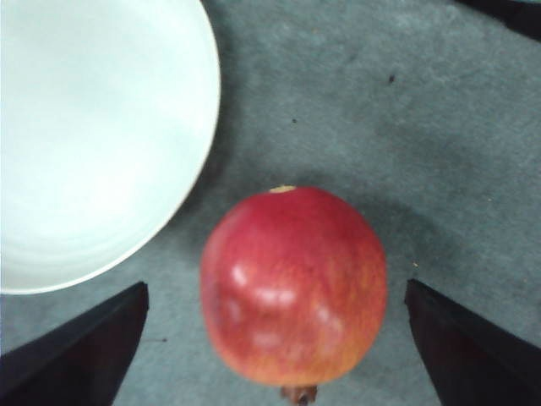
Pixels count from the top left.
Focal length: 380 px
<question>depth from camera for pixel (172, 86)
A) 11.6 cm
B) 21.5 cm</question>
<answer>B)</answer>
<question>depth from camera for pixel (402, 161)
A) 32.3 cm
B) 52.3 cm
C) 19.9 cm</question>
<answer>C)</answer>
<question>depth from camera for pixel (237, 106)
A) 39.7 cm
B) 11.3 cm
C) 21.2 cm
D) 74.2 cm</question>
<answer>C)</answer>
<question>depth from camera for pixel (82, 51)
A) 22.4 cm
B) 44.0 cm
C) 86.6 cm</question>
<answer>A)</answer>
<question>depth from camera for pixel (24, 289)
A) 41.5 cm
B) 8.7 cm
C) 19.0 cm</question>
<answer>C)</answer>
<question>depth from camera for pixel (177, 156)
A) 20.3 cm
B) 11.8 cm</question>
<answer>A)</answer>
